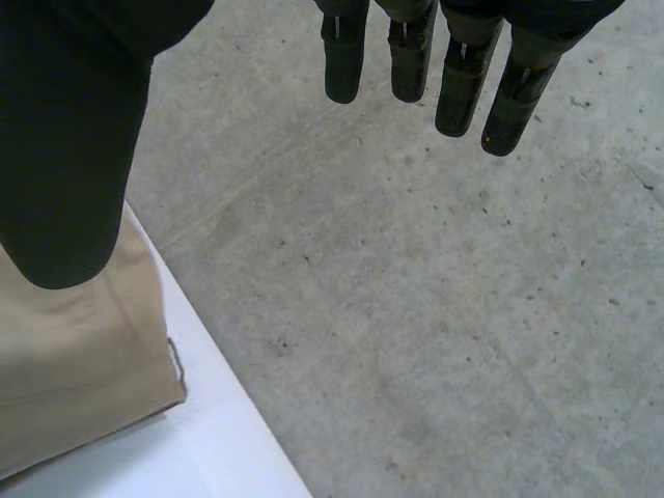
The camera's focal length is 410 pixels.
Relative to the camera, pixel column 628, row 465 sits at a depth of 47.5 cm.
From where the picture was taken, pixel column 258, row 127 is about 57.4 cm away.
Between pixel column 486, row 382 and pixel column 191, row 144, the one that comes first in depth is pixel column 486, row 382.
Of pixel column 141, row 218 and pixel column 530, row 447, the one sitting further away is pixel column 141, row 218.
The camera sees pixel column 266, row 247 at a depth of 55.7 cm.
